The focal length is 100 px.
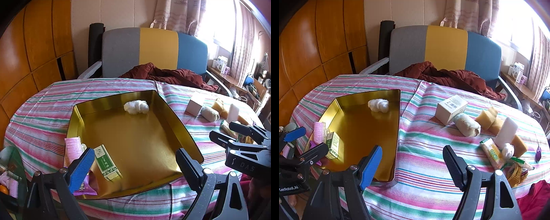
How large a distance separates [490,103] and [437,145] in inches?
14.13

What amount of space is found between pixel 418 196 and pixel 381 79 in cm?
53.9

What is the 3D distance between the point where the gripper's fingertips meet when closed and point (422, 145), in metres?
0.12

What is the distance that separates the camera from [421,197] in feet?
0.53

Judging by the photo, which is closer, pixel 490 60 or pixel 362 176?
pixel 362 176

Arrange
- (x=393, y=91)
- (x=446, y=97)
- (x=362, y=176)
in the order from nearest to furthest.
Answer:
(x=362, y=176)
(x=393, y=91)
(x=446, y=97)

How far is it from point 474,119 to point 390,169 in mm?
301

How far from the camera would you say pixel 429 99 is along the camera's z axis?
37.4cm

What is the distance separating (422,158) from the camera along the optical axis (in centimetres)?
22.2

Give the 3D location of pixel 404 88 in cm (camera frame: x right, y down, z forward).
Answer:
(-3.4, -12.8, 43.3)

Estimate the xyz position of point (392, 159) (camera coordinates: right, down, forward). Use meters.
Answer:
(-0.045, 0.094, 0.224)

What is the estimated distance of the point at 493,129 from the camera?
10.27 inches

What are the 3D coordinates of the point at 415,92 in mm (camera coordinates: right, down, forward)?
(14, -102, 401)

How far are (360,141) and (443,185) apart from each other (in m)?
0.23

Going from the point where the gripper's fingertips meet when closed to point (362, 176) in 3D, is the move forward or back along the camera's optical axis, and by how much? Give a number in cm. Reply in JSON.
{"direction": "back", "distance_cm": 6.5}

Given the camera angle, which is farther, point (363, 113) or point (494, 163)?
point (363, 113)

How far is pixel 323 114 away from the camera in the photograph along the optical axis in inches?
10.37

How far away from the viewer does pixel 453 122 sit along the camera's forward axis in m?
0.30

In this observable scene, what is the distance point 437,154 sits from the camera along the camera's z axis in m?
0.23

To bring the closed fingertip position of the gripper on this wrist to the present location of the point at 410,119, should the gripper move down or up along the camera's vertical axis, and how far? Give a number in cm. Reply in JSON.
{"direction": "up", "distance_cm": 3.2}

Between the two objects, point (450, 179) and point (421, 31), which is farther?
point (421, 31)

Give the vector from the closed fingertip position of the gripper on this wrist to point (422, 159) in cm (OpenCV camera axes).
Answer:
(2.1, 5.6, 9.1)

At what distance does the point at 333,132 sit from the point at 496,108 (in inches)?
24.40

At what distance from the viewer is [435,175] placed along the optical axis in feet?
0.63

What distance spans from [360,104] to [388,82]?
193mm

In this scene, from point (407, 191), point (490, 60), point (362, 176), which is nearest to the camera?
point (362, 176)

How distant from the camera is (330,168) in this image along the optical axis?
0.19 metres
